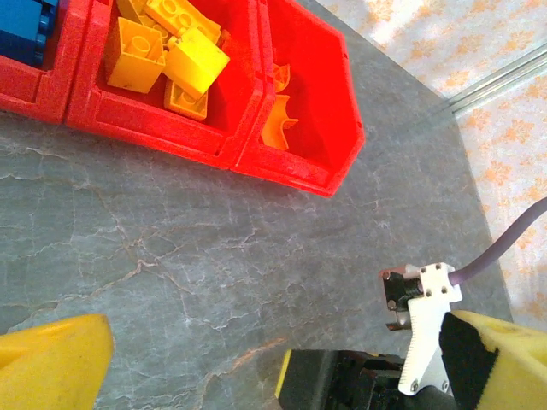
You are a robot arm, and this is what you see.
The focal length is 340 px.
Please verify whether the lens is less than 10 cm from the tray seen at (303,166). (yes/no)
Answer: no
What's the distance from my viewpoint to the spot at (193,354) in centimetres? Round it.
Answer: 24 cm
By how much does the camera's distance to the spot at (335,113) exceed its distance to the spot at (218,324) in centimetres? Round it.
Answer: 9 cm
The spot at (450,32) — depth in centimetres? Round it.
Answer: 64 cm
Is the gap between the camera and the spot at (486,55) smaller than 35 cm? (yes/no)
Answer: no
I'd like to know the distance between the spot at (450,32) and the tray seen at (303,166). [centimetres] Round it.
Answer: 55 cm
Estimate, in the real 3D scene, the distance from the spot at (335,113) to the spot at (218,324). [centimetres] Round it.
Answer: 23 cm
